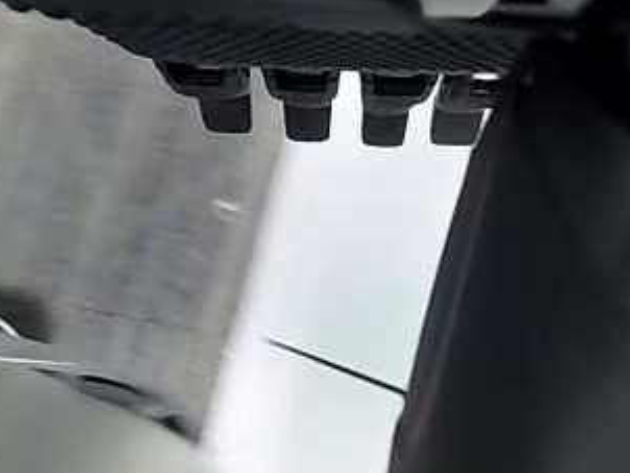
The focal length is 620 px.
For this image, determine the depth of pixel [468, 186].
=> Looks like 2.5 inches.
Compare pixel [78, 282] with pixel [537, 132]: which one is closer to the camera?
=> Pixel [537, 132] sits closer.
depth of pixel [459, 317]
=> Approximately 2.4 inches.
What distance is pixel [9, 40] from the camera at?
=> 23.0 inches.
